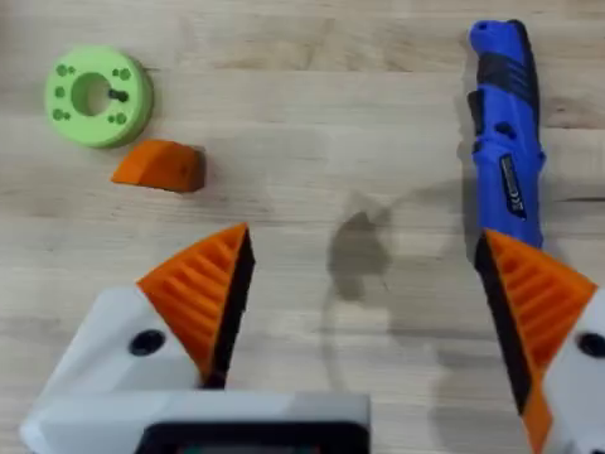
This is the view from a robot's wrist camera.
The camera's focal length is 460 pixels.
Question: will need to grip the disc, how wide is it
A. 27 mm
B. 92 mm
C. 50 mm
Answer: B

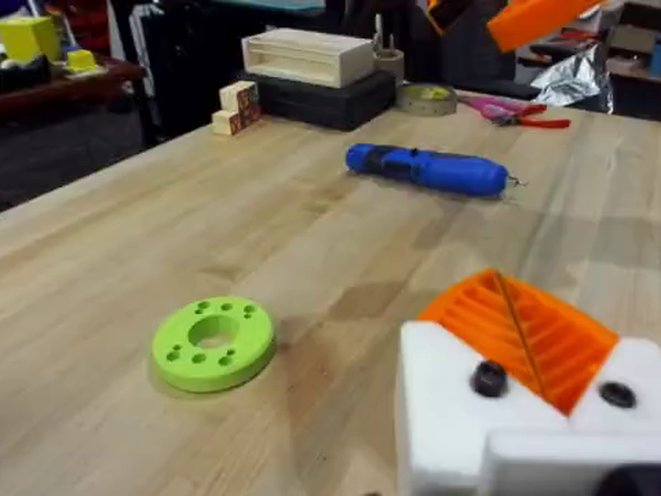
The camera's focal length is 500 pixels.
Question: will need to grip the blue screwdriver, how wide is it
A. 81 mm
B. 14 mm
C. 45 mm
D. 25 mm
Answer: C

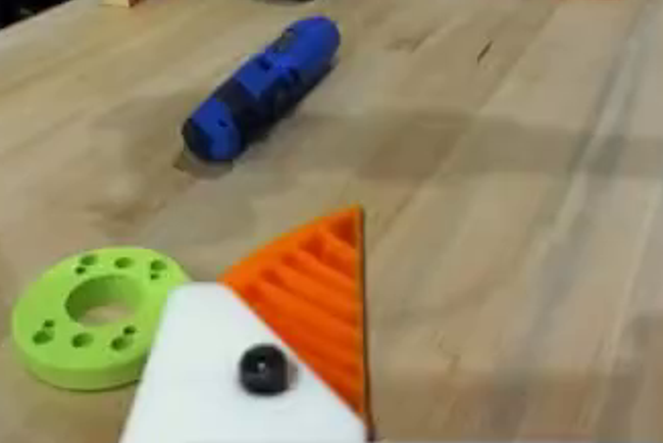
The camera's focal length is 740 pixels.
Question: will need to grip the screwdriver, how wide is it
A. 141 mm
B. 236 mm
C. 50 mm
D. 84 mm
Answer: C

